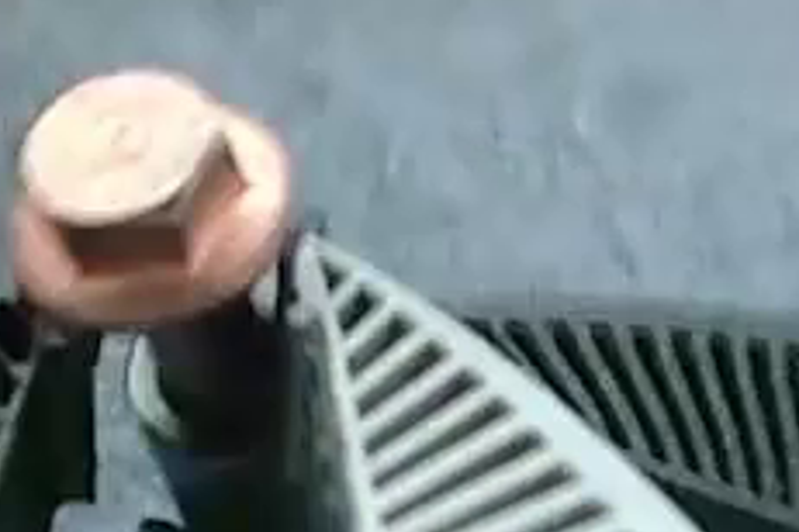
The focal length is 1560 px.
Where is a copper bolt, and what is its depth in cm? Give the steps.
Pixel: (160, 191)
Endpoints: (150, 70), (150, 326)
Span in pixels = 326 - 70 = 256 px
Actual span ≈ 1.9 cm
Depth = focal length × actual span / span in pixels = 1560 × 1.9 / 256 = 11.6 cm
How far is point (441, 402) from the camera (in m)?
0.105
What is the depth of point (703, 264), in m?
0.347
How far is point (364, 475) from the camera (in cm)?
10.0
